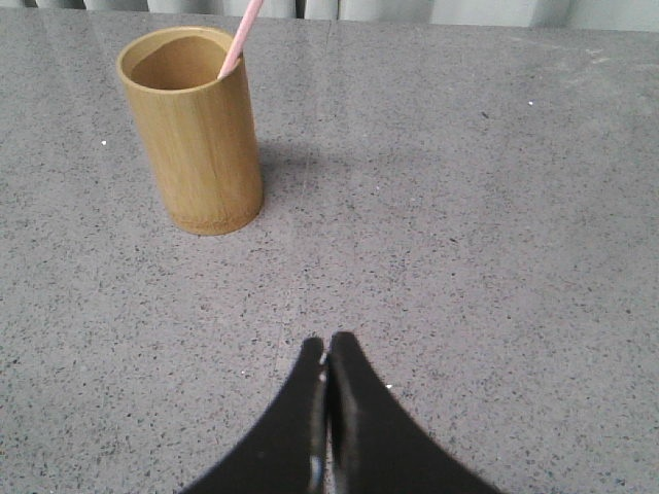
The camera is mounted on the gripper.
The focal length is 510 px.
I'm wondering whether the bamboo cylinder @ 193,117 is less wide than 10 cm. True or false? true
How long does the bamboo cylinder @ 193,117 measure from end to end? approx. 14.6 cm
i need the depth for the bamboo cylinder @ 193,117 approx. 30.6 cm
